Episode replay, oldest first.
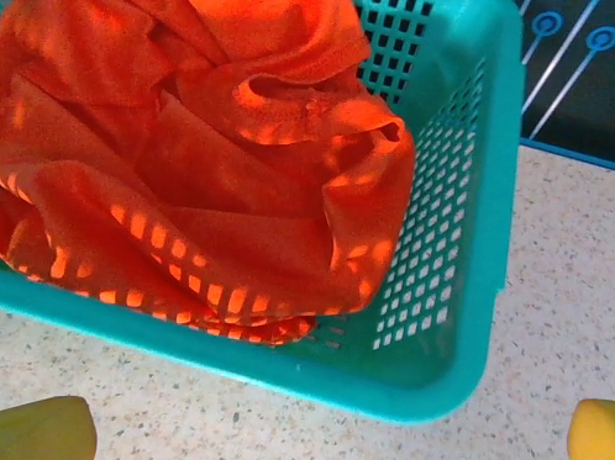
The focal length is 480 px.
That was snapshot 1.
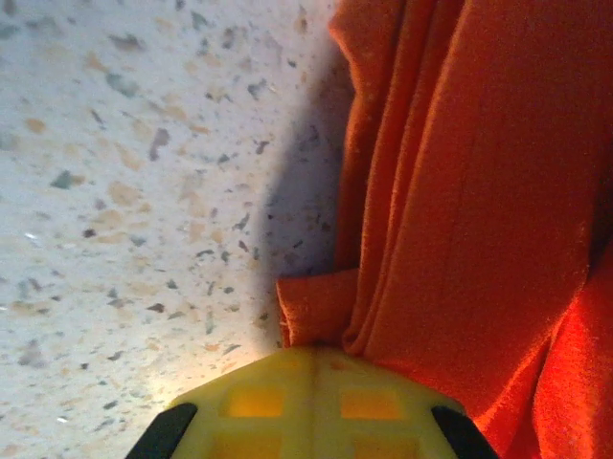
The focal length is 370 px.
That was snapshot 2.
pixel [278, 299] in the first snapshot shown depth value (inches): 8.9
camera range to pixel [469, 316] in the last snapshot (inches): 3.1
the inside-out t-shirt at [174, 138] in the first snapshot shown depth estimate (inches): 11.2
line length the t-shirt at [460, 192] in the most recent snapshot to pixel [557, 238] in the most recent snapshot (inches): 1.1
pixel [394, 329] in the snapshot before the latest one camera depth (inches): 9.9
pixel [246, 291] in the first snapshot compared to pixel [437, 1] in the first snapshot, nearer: pixel [246, 291] in the first snapshot
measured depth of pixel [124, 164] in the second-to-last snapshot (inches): 11.4
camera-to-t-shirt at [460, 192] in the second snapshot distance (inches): 2.8
